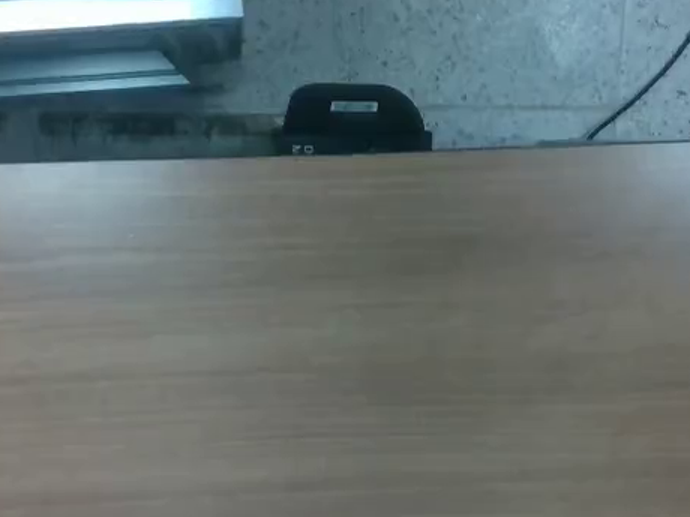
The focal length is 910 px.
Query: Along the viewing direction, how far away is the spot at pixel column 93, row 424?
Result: 578 millimeters.
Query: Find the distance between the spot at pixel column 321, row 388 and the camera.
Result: 592 millimeters.
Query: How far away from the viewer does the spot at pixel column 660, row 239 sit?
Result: 603 millimeters.
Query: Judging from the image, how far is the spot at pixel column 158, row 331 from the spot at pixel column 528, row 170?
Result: 255 millimeters.
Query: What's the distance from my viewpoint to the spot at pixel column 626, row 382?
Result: 615 millimeters.
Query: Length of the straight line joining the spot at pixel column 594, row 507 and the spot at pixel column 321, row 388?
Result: 204 millimeters.
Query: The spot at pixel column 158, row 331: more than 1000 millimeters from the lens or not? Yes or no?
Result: No.
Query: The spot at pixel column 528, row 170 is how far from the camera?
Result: 587 millimeters.
